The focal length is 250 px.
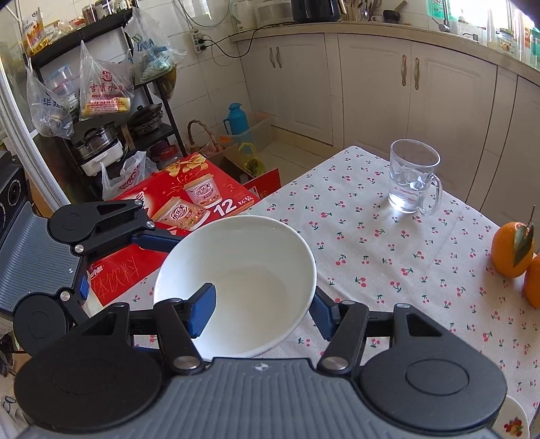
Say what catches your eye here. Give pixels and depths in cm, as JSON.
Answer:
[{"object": "table", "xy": [388, 243], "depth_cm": 32.4}]

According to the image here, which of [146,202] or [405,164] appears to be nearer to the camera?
[405,164]

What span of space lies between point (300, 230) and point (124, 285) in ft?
1.022

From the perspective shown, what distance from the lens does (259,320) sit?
0.514 feet

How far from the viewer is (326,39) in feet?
3.057

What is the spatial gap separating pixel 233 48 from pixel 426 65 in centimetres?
127.4

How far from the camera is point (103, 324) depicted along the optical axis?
0.074 m

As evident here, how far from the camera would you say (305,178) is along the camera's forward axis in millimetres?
453

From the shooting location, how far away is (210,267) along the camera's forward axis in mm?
178

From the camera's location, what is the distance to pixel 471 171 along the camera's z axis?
2.487 feet

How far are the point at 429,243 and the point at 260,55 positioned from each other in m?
1.570

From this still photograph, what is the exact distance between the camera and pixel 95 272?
0.420 metres

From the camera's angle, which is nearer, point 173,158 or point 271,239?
point 271,239

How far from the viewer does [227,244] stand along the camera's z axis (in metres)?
0.179

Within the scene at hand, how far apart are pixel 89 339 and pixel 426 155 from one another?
42.8 centimetres

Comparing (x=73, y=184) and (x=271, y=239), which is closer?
(x=271, y=239)

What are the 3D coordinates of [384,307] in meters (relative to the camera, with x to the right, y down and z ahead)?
(0.146, 0.089, 0.263)

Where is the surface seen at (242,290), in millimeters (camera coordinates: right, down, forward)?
(-13, 41, 172)
